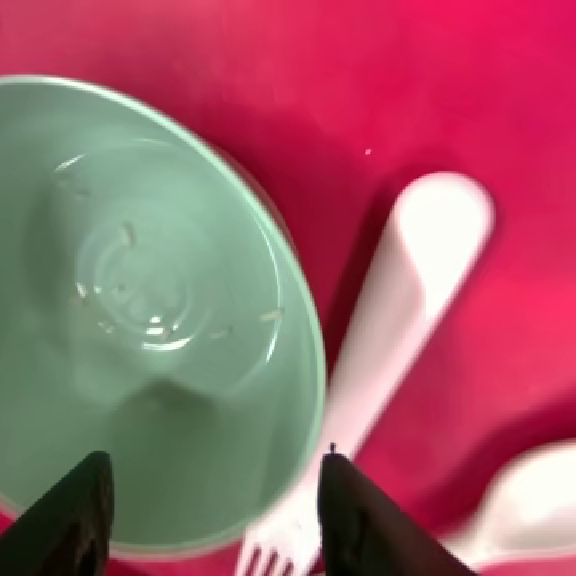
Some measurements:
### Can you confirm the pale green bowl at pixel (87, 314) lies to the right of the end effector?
no

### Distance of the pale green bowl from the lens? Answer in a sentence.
It's 162 mm away.

